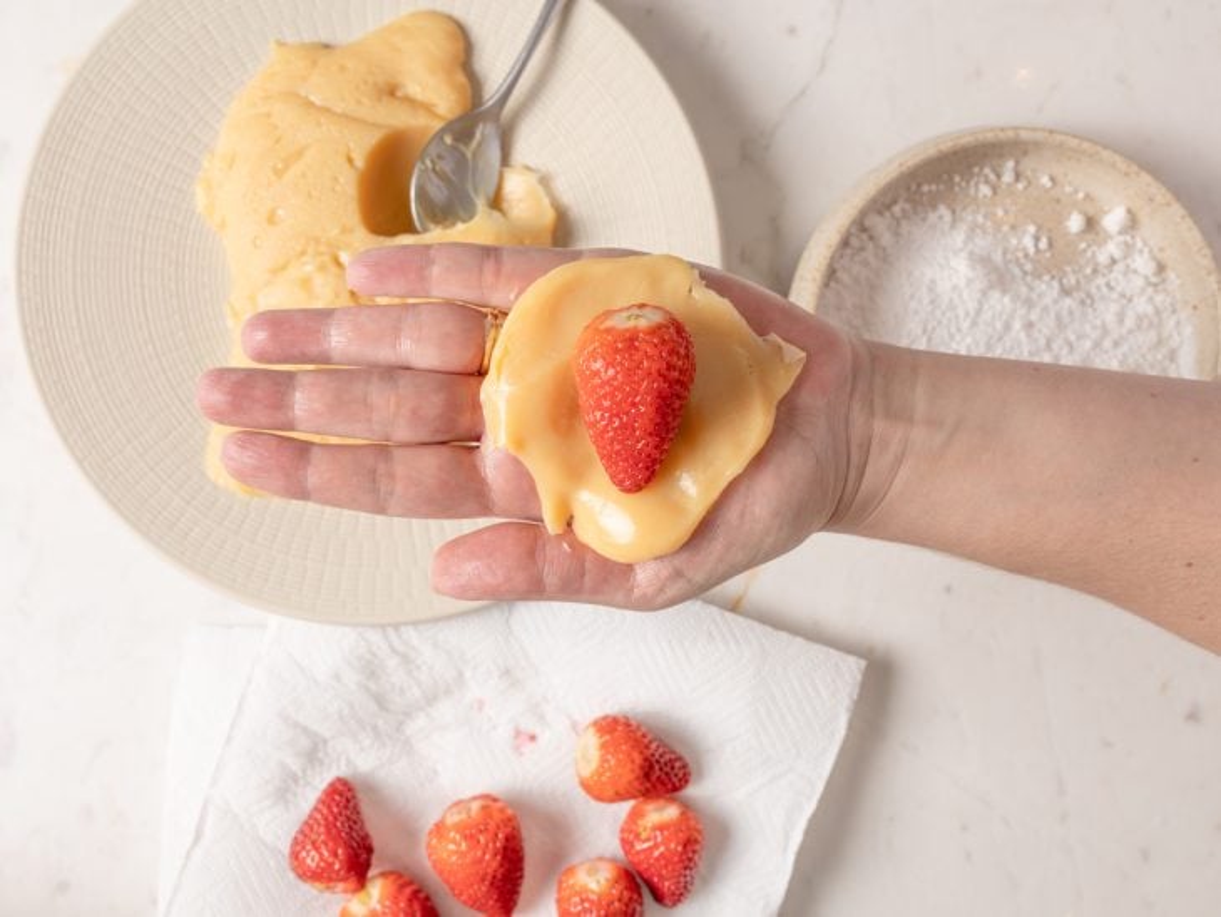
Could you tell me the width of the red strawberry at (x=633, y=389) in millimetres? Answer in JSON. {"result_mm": 31}
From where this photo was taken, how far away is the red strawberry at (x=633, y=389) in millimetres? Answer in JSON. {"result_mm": 502}
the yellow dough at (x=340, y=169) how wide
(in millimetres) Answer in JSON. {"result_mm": 100}
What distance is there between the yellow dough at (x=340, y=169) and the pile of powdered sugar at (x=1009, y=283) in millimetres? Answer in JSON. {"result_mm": 232}
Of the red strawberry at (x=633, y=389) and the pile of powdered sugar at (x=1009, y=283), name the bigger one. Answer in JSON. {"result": "pile of powdered sugar"}
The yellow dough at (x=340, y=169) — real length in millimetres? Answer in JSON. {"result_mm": 167}
